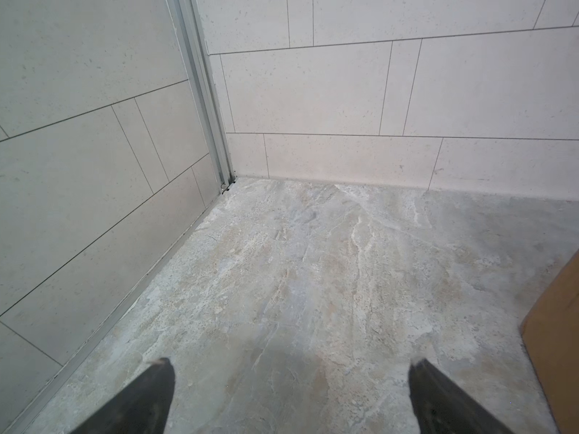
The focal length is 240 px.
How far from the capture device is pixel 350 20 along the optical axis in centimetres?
35.3

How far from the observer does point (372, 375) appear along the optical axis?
0.646 ft

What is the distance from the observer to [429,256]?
0.294m

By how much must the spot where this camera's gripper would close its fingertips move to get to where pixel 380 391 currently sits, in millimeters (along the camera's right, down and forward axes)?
(74, 76, 97)

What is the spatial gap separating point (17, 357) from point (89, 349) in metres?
0.062

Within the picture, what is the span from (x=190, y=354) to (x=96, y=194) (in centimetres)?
22.3

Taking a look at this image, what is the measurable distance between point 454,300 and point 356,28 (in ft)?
1.164

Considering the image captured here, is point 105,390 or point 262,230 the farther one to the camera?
point 262,230

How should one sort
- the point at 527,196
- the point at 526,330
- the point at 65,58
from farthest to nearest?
the point at 527,196 > the point at 65,58 > the point at 526,330

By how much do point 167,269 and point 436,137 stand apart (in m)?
0.446

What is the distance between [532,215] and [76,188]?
1.930ft

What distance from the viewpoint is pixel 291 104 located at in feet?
1.432

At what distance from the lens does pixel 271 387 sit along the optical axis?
19.7 centimetres

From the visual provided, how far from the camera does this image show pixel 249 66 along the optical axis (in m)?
0.423

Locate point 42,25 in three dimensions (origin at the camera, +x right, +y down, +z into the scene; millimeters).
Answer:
(-243, -176, 250)

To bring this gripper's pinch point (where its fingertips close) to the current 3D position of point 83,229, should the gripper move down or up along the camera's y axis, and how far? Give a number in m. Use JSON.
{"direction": "up", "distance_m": 0.042}

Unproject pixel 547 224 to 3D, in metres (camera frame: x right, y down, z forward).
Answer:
(0.344, 0.009, 0.322)

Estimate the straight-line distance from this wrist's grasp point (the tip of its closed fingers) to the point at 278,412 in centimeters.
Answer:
12.7

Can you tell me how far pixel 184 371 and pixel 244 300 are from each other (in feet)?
0.271

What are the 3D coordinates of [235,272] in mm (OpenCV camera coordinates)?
(-68, 66, 301)

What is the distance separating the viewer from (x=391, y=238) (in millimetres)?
325

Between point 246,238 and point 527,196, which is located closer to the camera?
point 246,238

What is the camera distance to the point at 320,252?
314mm

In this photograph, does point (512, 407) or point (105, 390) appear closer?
point (512, 407)

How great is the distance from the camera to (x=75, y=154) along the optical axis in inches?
11.08

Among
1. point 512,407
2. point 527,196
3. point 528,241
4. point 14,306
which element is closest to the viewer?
point 512,407

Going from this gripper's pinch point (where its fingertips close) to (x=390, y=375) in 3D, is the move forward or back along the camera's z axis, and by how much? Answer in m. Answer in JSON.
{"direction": "forward", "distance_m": 0.105}
